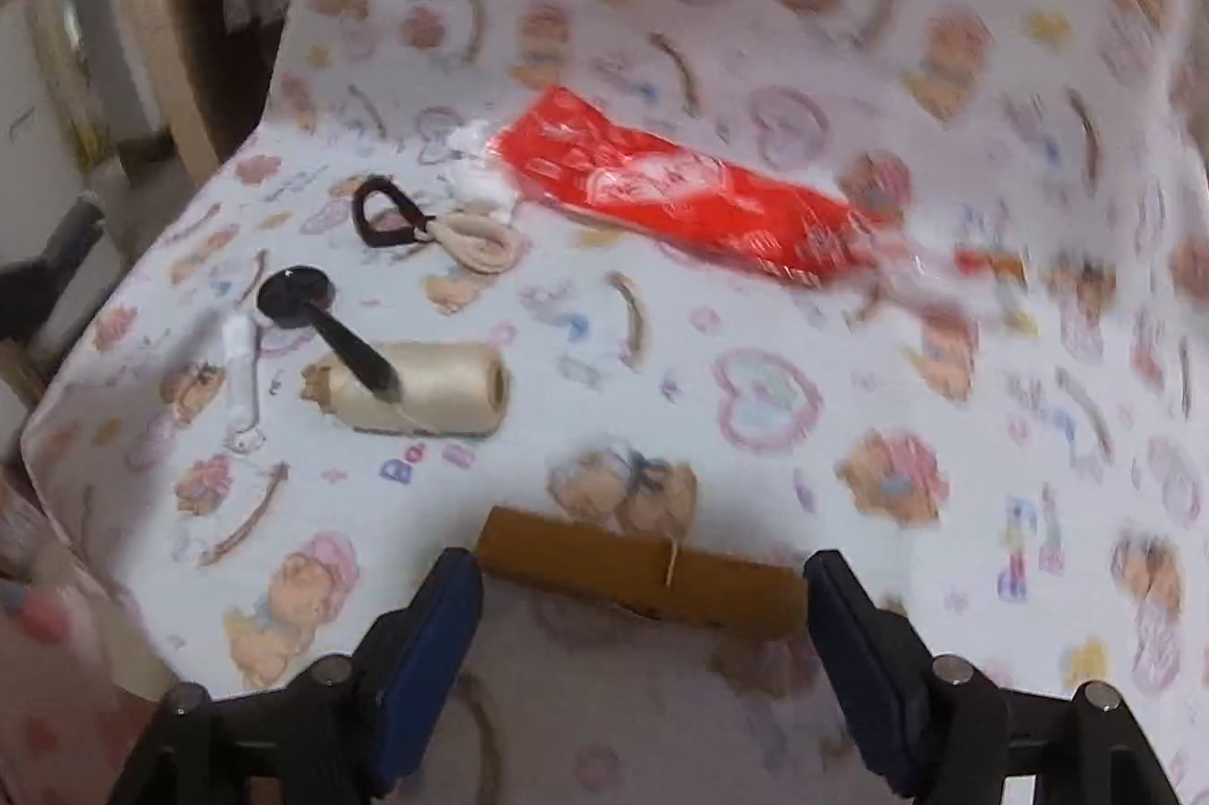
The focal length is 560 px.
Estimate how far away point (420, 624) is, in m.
0.08
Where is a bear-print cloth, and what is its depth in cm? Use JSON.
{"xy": [1059, 390], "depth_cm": 16.1}
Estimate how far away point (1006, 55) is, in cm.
14.1
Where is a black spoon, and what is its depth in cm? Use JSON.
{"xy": [327, 326], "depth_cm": 14.5}
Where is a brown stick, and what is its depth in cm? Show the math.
Location: (638, 572)
Edges: (635, 611), (652, 537)
Size in pixels = √((652 − 635)² + (611 − 537)²) = 76 px
Physical size ≈ 1.6 cm
Distance = focal length × physical size / size in pixels = 560 × 1.6 / 76 = 11.8 cm
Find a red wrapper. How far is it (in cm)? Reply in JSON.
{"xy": [684, 198], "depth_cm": 19.5}
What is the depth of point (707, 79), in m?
0.20
